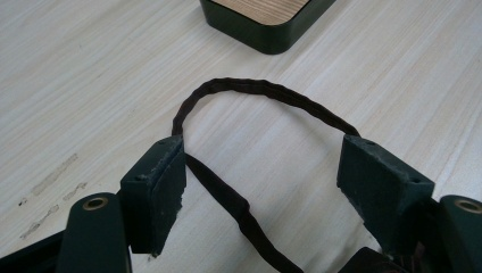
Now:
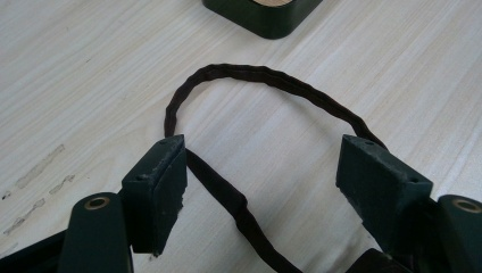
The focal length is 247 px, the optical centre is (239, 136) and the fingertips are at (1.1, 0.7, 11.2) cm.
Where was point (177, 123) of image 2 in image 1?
[183, 133]
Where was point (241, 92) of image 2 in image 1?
[243, 104]
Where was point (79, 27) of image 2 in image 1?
[91, 45]
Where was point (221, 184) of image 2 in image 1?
[225, 190]
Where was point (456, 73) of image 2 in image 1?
[443, 85]
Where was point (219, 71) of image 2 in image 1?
[223, 84]
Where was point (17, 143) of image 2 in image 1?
[33, 153]
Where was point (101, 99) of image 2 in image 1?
[112, 111]
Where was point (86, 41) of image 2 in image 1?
[98, 57]
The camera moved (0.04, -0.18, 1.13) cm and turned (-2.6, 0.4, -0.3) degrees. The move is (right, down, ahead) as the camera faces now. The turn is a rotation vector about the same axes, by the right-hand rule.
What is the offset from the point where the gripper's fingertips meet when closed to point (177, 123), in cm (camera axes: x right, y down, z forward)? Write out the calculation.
Same point in image 1: (183, 133)
Lens distortion: small
Corrected for the turn = (183, 133) rotated by (2.6, -0.4, 0.3) degrees = (181, 121)
Disparity in x = 181 - 177 = 4 px, too small to triangulate
Depth by eye: about 17.5 cm
Right of the camera = (x - centre x) * depth / focal length = (177 - 239) * 17.5 / 247 = -4.4 cm
Down from the camera = (y - centre y) * depth / focal length = (123 - 136) * 17.5 / 247 = -0.9 cm
From the fingertips = (right, down, depth) - fingertips = (-4.4, -0.9, 17.5) - (1.1, 0.7, 11.2) = (-5.5, -1.6, 6.3) cm
Between the fingers? no
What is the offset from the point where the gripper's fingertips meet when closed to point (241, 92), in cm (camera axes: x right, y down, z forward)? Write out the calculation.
Same point in image 1: (243, 104)
Lens distortion: small
Corrected for the turn = (243, 104) rotated by (2.6, -0.4, 0.3) degrees = (241, 93)
Disparity in y = 93 - 92 = 1 px, too small to triangulate
Depth by eye: about 18.0 cm
Right of the camera = (x - centre x) * depth / focal length = (241 - 239) * 18.0 / 247 = 0.1 cm
Down from the camera = (y - centre y) * depth / focal length = (92 - 136) * 18.0 / 247 = -3.2 cm
From the fingertips = (right, down, depth) - fingertips = (0.1, -3.2, 18.0) - (1.1, 0.7, 11.2) = (-1.0, -3.9, 6.8) cm
Between the fingers? no
